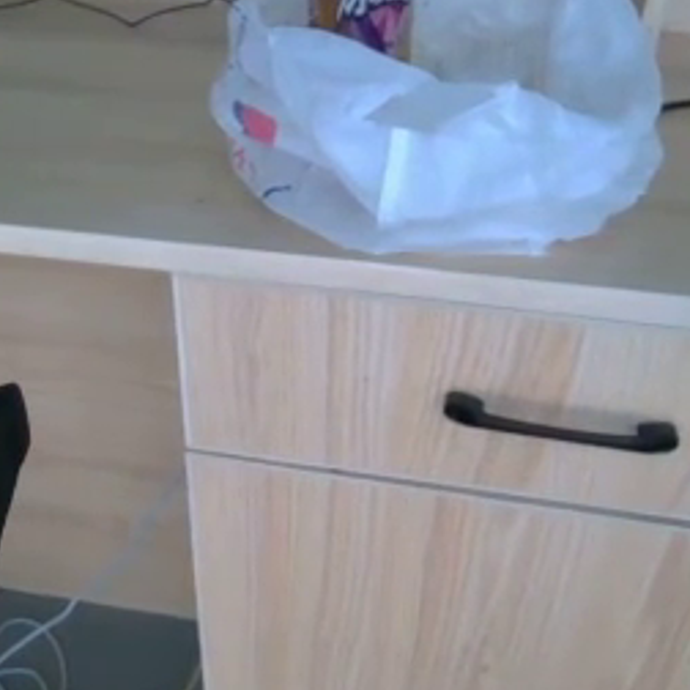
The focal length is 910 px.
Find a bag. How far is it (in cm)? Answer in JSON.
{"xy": [469, 149], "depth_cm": 36.4}
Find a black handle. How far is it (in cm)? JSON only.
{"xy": [653, 436], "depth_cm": 45.1}
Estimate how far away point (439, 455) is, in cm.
49.5
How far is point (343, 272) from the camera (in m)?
0.43
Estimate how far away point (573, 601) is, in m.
0.54
